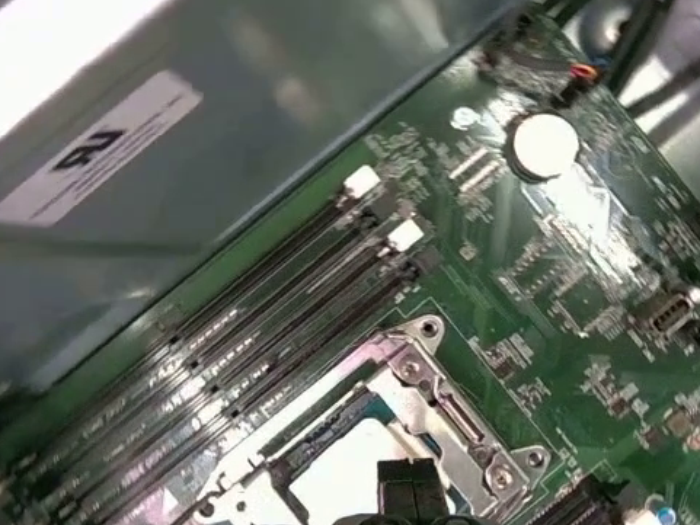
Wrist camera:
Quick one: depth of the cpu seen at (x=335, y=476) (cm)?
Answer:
18.1
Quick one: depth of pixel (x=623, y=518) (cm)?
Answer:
17.2
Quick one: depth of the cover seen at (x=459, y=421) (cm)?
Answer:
18.3
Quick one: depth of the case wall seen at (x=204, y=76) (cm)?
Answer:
8.1
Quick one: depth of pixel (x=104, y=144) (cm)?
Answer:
7.8
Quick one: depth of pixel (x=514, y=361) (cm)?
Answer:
18.8
